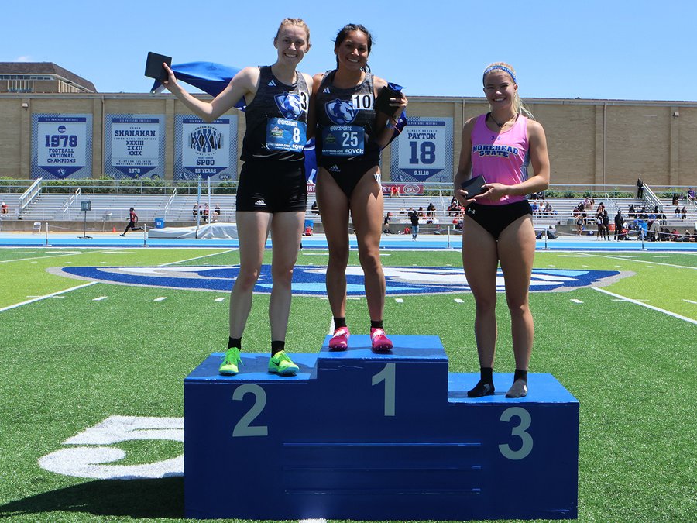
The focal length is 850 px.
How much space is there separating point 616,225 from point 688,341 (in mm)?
34270

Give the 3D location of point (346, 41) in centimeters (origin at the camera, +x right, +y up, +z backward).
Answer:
(-1, 114, -440)

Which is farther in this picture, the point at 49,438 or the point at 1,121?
the point at 1,121

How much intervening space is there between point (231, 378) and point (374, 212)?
4.00ft

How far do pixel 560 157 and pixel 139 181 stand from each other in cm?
3013

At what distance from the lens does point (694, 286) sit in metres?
14.6

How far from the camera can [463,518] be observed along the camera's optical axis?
3.80 metres

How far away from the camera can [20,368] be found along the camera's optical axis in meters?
6.97

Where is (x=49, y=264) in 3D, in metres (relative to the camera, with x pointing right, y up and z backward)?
(-6.87, -0.07, -19.44)

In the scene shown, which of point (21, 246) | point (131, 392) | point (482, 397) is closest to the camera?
point (482, 397)

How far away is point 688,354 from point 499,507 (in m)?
4.59

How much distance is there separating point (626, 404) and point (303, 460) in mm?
2908

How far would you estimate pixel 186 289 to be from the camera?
13.4m

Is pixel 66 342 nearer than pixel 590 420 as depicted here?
No

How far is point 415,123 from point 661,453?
5584cm

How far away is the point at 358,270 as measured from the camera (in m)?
17.2

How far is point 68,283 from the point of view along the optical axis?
14.2m

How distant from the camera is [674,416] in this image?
216 inches

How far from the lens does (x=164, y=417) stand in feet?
18.1

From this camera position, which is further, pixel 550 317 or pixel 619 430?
pixel 550 317

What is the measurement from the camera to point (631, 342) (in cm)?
838

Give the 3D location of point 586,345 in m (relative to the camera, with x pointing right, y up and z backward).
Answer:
(2.31, -0.81, -8.17)

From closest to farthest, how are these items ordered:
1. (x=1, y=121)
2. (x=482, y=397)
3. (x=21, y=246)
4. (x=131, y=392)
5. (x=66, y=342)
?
1. (x=482, y=397)
2. (x=131, y=392)
3. (x=66, y=342)
4. (x=21, y=246)
5. (x=1, y=121)
